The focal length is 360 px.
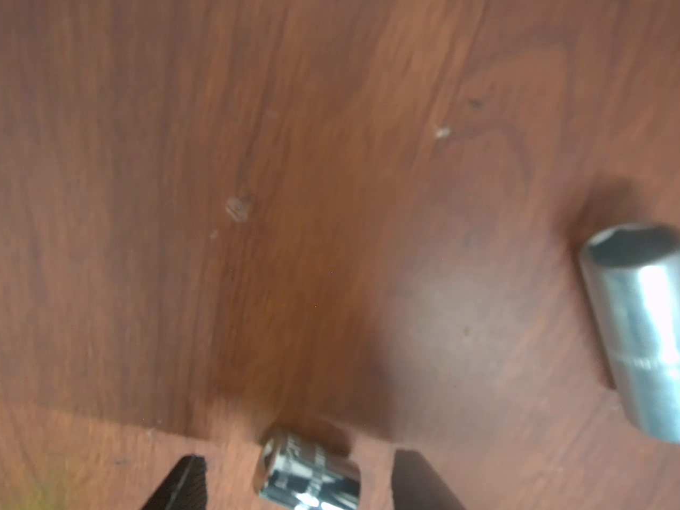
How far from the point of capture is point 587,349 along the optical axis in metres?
0.10

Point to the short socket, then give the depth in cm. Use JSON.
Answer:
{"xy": [309, 481], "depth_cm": 9.4}

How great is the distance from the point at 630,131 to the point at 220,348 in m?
0.10

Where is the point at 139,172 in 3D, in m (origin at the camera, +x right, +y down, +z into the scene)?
(-0.045, -0.017, 0.076)

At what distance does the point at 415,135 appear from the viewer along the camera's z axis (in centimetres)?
7.8

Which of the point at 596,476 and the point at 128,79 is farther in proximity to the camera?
the point at 596,476

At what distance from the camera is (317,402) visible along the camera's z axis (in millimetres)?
102

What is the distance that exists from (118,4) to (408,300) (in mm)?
85

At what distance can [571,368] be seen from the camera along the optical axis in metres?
0.10

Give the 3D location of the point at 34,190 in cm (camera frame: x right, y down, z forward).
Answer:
(-7.0, -1.4, 7.5)

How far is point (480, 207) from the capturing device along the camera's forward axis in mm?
84

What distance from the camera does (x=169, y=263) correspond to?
84mm

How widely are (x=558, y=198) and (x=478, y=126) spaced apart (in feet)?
0.08

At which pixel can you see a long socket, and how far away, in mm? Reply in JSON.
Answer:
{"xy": [648, 330], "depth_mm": 81}

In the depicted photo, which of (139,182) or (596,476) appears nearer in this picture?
(139,182)

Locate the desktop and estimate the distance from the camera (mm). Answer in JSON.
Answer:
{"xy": [75, 153], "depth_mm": 73}

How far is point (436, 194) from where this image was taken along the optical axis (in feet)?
0.27

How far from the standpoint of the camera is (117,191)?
0.252 ft

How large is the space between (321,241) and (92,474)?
0.346ft
